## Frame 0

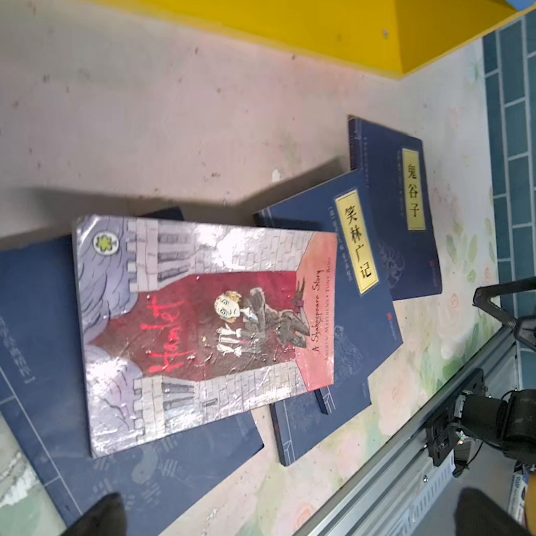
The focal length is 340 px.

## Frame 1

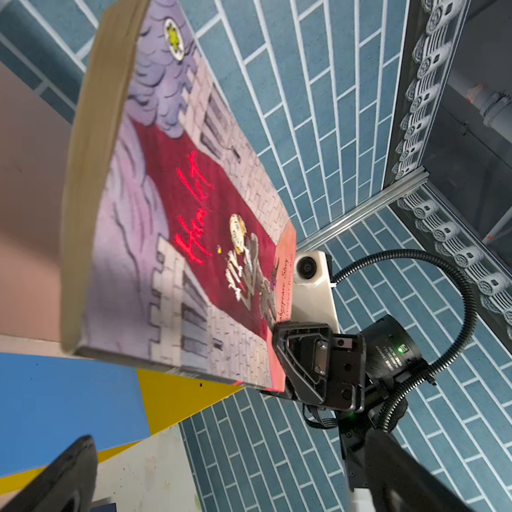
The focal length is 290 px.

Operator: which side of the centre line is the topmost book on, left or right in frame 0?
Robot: Right
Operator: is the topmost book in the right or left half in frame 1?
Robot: Left
